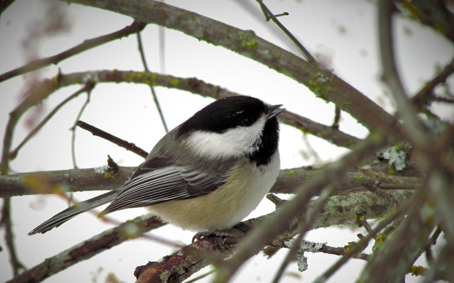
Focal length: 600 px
Going straight from pixel [271, 112] to the black-capped chickadee at pixel [200, 169] covers 4.3 cm.
In this image, the depth of the black-capped chickadee is roughly 28.2 cm.
Pixel [412, 168] has a depth from the camera of 31.3 cm.
